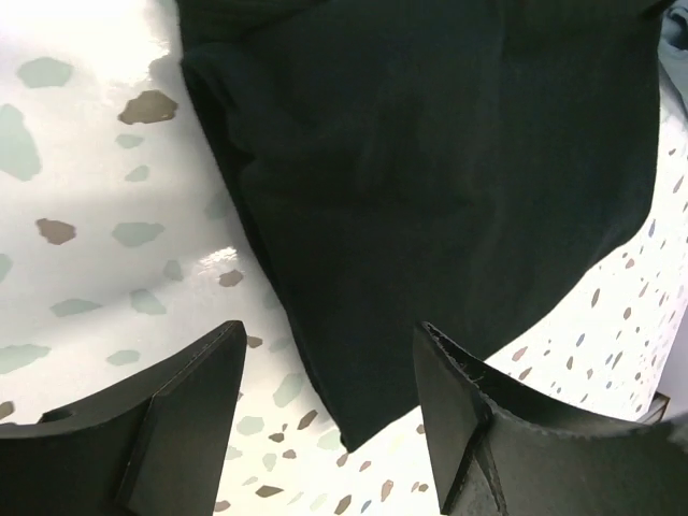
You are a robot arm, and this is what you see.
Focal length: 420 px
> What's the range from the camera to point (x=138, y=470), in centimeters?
~7.3 centimeters.
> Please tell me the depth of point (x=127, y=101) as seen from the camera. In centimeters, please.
~13.9 centimeters.
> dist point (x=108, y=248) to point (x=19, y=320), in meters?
~0.037 meters.
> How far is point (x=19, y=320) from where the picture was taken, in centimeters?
~14.3 centimeters.
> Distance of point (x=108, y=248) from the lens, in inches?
~5.9 inches.
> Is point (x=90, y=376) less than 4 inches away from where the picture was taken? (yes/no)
No.
